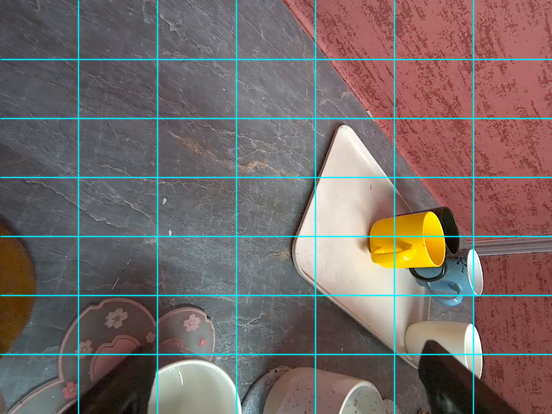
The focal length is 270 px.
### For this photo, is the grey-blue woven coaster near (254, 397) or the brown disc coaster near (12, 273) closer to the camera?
the brown disc coaster

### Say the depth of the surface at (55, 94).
22.4 cm

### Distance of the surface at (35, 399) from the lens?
18.8 cm

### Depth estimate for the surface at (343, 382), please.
24.2 cm

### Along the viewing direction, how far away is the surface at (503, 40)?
39.6 cm

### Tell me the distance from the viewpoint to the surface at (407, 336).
48.6 cm

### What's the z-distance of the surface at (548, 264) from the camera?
72.9 cm

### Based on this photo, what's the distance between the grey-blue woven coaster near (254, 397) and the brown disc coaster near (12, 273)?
22.9 cm

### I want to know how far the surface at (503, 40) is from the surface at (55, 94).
57.7 cm

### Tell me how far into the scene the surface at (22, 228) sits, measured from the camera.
19.9 cm

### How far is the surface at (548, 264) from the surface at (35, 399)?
108.2 cm

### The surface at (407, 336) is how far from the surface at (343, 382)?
31.3 cm

